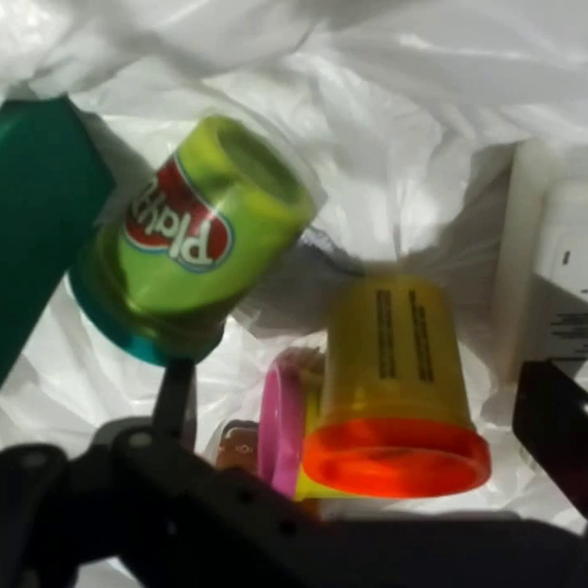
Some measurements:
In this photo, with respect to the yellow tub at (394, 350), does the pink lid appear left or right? left
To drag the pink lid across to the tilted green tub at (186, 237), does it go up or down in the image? up
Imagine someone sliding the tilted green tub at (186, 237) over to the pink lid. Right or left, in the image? right
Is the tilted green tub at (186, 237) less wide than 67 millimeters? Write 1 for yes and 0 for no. 1
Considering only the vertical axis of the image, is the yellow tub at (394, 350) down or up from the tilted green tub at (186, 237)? down
